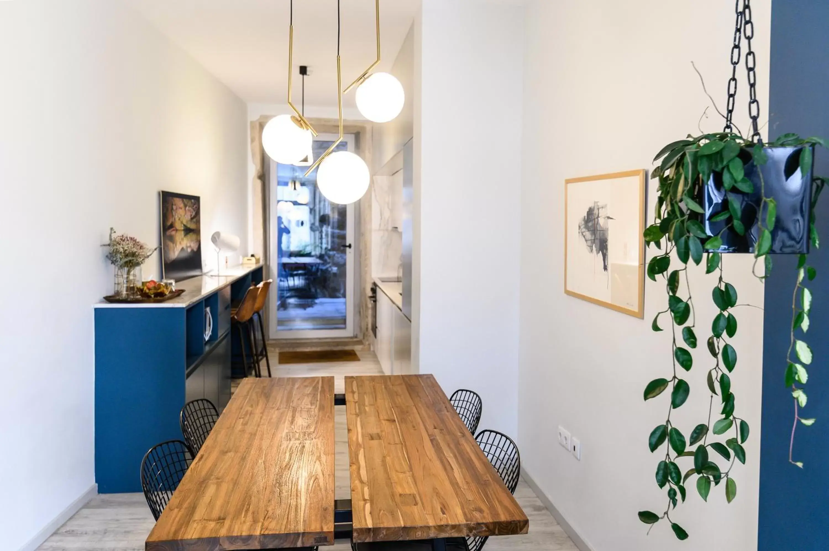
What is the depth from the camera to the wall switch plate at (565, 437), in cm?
333.2
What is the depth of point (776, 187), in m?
1.339
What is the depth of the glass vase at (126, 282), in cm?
379.7
